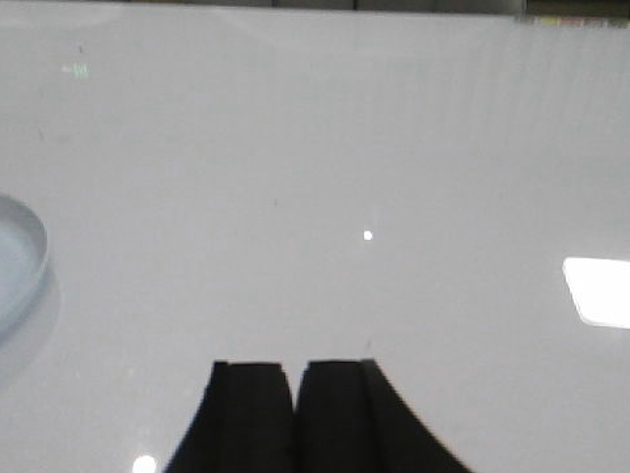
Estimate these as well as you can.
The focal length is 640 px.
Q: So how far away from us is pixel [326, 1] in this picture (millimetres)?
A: Roughly 1014 millimetres.
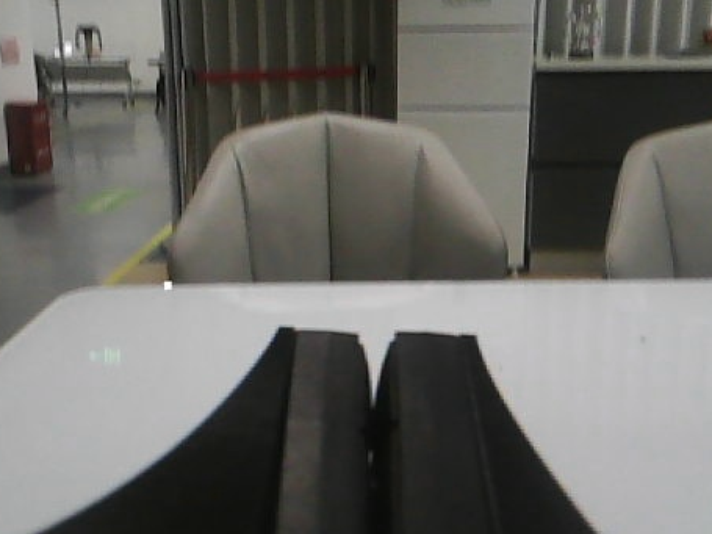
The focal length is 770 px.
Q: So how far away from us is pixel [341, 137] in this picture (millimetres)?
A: Roughly 1235 millimetres.
